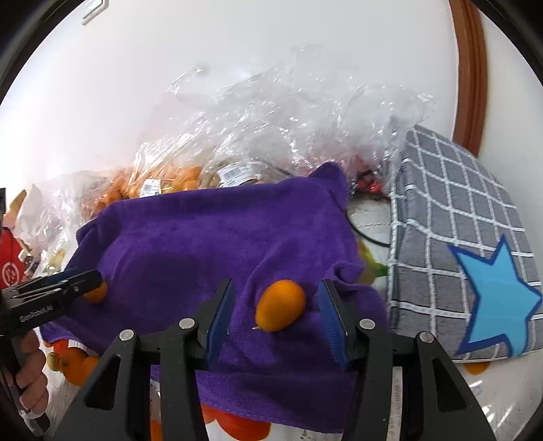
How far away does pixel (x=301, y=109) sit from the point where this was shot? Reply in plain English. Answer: Roughly 24.0 cm.
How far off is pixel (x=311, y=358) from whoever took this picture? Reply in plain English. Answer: 11.8 cm or so.
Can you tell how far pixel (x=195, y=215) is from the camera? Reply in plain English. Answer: Maybe 25.8 cm.
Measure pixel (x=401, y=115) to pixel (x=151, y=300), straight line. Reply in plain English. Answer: Around 33.7 cm.
